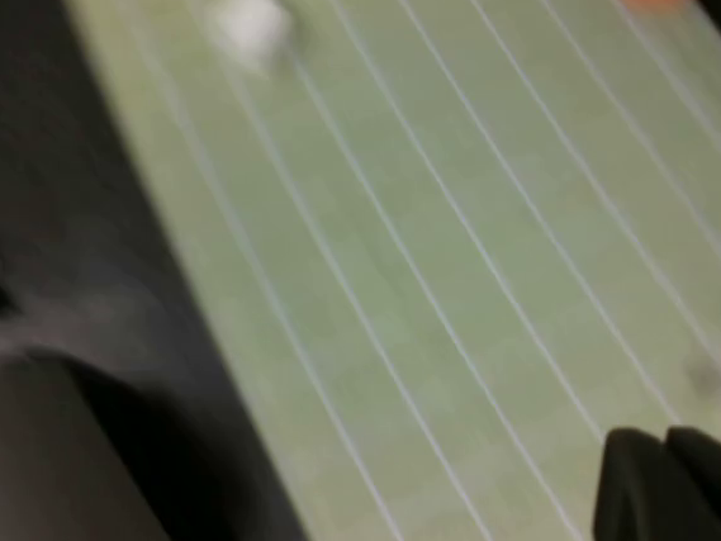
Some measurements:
The camera sees the point at column 553, row 90 at a depth of 47.3 centimeters.
From the viewpoint of this photo, the point at column 41, row 216 is 44.3 centimeters away.
The point at column 707, row 255 lies at roughly 44.2 centimeters from the camera.
From the viewpoint, the point at column 235, row 280 is farther than the point at column 28, row 421 by approximately 5.9 centimeters.
